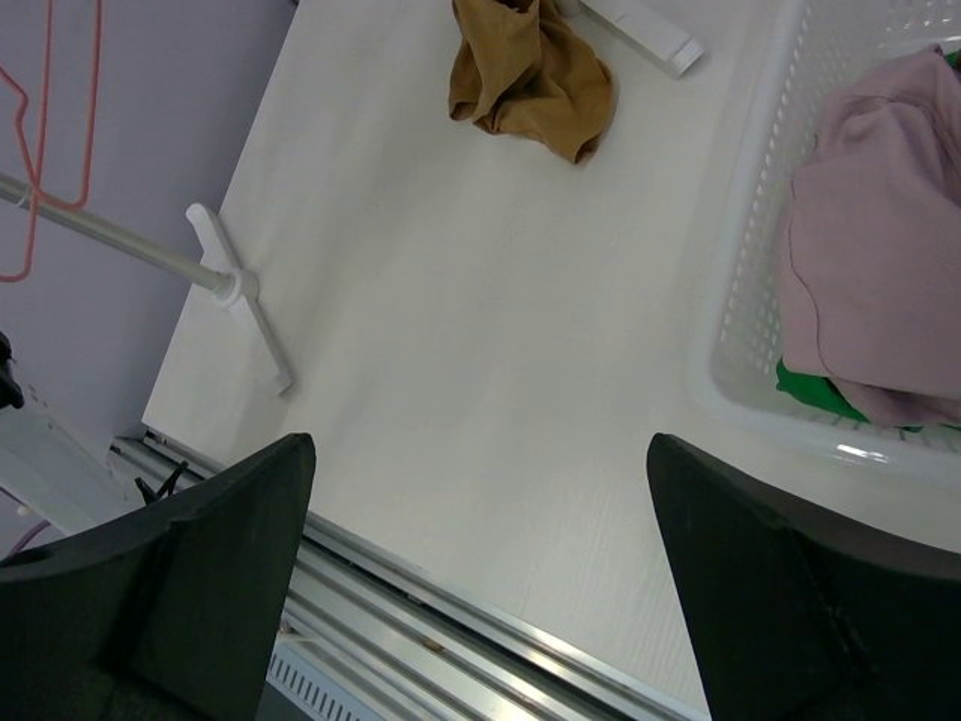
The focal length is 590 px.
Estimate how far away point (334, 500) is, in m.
0.592
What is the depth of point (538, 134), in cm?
55.1
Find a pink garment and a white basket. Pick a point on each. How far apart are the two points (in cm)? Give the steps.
Pink garment: at (868, 236), depth: about 28.6 cm
White basket: at (826, 41), depth: about 38.4 cm
Gap in the image plane: about 15.6 cm
Depth gap = 38.4 - 28.6 = 9.8 cm
Distance = sqrt(gap in the image plane^2 + depth gap^2) = sqrt(15.6^2 + 9.8^2) = 18.4 cm
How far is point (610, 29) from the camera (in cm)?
55.6
